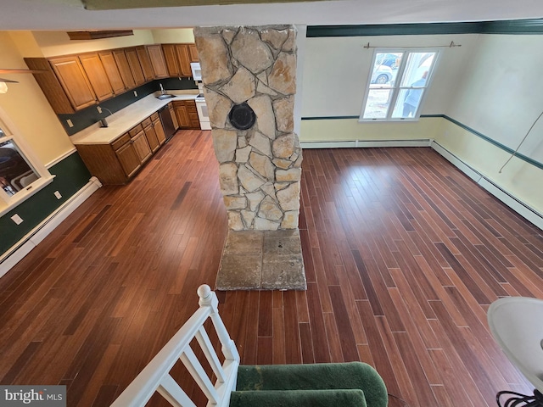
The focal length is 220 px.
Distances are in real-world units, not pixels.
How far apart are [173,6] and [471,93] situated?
5.37 meters

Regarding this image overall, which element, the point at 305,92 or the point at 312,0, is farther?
the point at 305,92

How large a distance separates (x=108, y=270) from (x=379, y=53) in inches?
213

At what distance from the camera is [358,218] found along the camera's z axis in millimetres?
3107

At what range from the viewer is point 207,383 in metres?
1.00

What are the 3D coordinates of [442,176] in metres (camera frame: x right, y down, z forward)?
(3.09, -0.48, 3.95)

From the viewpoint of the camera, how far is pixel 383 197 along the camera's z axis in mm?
3482

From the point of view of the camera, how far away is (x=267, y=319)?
2.04 m

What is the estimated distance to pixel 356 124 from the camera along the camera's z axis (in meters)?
4.74

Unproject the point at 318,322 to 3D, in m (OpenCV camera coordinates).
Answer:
(0.43, 1.09, 2.01)

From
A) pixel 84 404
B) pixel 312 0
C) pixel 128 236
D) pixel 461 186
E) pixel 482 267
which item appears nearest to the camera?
pixel 312 0

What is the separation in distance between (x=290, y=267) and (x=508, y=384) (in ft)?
6.09

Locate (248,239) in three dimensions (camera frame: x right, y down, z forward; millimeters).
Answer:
(-297, 459, 2783)

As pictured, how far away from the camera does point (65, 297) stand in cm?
225

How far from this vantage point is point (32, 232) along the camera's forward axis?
9.31 feet

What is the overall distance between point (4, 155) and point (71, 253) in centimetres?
136

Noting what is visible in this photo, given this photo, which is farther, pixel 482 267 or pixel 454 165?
pixel 454 165

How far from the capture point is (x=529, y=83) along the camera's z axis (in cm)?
301

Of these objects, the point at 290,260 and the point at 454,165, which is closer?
the point at 290,260

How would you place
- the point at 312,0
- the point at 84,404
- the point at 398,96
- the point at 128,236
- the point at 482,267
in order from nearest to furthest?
the point at 312,0, the point at 84,404, the point at 482,267, the point at 128,236, the point at 398,96

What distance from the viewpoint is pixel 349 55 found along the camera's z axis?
4.01m

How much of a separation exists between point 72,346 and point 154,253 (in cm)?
104

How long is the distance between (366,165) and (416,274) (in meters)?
2.49
